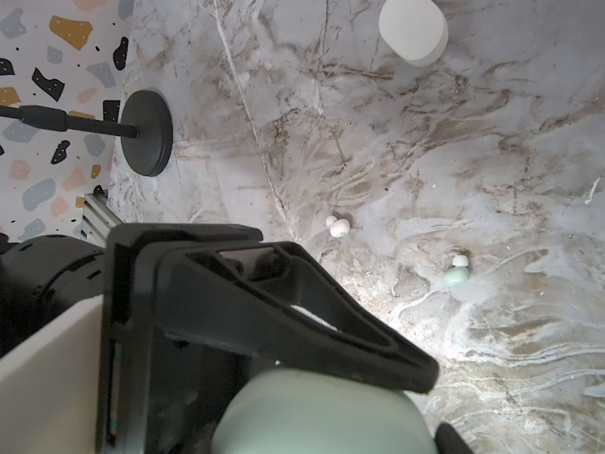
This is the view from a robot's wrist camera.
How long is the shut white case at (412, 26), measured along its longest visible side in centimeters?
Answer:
6.2 cm
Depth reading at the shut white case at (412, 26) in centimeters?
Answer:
26.8 cm
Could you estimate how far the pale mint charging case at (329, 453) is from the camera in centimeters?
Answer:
7.5 cm
